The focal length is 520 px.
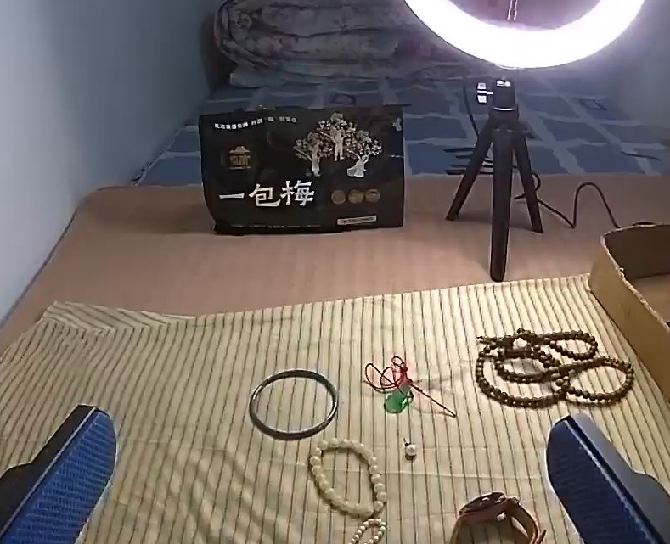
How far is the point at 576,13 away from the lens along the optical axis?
0.40 meters

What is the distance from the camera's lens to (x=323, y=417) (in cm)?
39.5

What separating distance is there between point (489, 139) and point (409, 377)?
0.28 metres

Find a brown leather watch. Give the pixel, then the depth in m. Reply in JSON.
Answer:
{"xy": [496, 539], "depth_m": 0.297}

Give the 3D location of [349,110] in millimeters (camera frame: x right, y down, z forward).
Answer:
(16, -178, 559)

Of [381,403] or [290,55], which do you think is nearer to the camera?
[381,403]

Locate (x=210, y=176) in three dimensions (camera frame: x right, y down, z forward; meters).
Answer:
(-0.145, -0.112, 0.592)

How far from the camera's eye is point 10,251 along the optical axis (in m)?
0.53

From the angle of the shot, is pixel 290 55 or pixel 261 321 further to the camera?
pixel 290 55

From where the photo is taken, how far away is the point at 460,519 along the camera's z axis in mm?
296

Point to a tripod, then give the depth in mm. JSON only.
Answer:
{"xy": [503, 206], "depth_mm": 524}

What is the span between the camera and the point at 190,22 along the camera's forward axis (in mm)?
1096

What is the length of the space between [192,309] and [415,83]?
2.961 feet

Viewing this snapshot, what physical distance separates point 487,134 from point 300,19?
2.607 ft

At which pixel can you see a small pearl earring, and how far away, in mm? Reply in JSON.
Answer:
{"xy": [411, 452], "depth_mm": 359}

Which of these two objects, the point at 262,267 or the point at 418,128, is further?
the point at 418,128

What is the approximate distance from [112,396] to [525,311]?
1.260ft

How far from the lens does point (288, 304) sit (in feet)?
1.69

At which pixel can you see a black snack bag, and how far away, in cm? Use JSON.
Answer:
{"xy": [307, 172], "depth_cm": 59.2}

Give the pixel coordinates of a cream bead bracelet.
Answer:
[347, 478]

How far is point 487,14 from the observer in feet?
1.45

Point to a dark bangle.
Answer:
(295, 403)

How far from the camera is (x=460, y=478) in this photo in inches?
13.35
